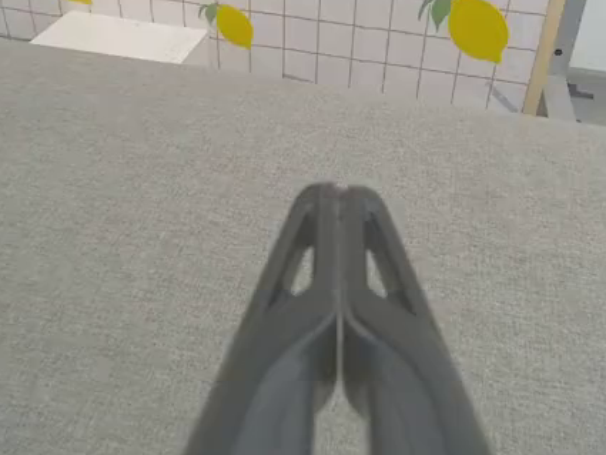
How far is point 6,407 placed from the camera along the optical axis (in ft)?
0.819

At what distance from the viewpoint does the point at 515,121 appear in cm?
41.5

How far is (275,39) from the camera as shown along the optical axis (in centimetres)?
95.3

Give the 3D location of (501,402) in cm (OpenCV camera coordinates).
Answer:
(7.0, 6.1, 25.5)

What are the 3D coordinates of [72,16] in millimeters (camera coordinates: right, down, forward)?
(-335, -305, 994)

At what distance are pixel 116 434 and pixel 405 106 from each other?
26.1 centimetres

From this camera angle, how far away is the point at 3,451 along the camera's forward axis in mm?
238

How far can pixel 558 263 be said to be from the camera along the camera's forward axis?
12.27 inches

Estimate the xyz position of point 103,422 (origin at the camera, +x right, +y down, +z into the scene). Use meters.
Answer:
(-0.067, 0.065, 0.246)

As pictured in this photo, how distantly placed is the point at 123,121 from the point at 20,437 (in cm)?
19.7

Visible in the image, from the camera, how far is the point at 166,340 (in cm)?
27.2

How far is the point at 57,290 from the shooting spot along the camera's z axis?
0.288m

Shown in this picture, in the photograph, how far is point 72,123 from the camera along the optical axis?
1.268 ft

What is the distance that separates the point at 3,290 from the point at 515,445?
201 mm

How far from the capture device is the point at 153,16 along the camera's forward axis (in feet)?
3.204

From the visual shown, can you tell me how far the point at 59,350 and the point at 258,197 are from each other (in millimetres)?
115
